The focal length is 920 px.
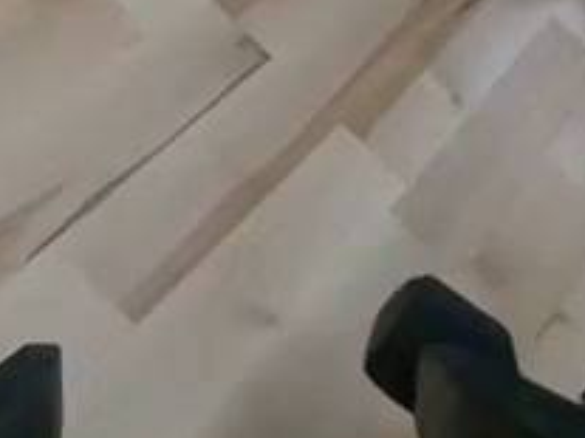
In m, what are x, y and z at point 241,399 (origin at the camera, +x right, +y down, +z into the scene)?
(-0.020, 0.067, 0.341)

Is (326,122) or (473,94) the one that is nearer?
(326,122)

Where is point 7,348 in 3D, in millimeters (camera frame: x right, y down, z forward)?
(-98, 45, 303)

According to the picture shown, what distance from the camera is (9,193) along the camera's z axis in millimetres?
332

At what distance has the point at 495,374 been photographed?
0.10 meters

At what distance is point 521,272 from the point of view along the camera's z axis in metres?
0.45

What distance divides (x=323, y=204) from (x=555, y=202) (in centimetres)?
14.5

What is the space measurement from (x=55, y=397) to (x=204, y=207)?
0.911 ft

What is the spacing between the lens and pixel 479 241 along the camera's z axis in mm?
446

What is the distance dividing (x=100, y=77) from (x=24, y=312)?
114mm

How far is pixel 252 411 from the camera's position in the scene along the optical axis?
341 millimetres

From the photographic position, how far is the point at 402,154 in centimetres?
45.0

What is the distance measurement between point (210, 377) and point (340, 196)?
0.12m

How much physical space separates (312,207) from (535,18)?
236mm

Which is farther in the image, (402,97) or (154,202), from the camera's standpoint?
(402,97)

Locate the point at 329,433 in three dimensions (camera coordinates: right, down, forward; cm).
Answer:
(1.3, 8.2, 35.4)

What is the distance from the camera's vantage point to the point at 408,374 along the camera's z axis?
0.913 ft

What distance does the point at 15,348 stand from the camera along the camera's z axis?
305mm

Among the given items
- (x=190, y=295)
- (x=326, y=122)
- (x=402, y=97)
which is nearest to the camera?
(x=190, y=295)

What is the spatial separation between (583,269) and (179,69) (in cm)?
22.5

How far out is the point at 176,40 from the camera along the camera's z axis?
16.15 inches

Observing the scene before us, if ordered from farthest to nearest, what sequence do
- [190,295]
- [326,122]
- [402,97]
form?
[402,97] > [326,122] > [190,295]
